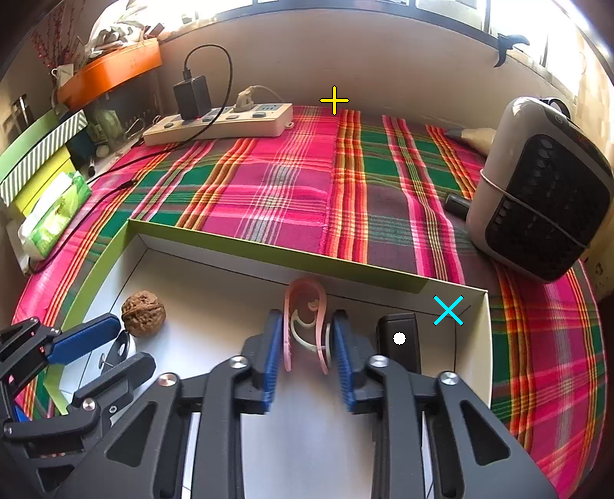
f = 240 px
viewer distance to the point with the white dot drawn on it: 0.097 m.
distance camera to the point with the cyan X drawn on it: 0.118 m.
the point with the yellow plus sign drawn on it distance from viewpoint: 0.356 m.
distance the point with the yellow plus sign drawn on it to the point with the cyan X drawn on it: 0.395 m.
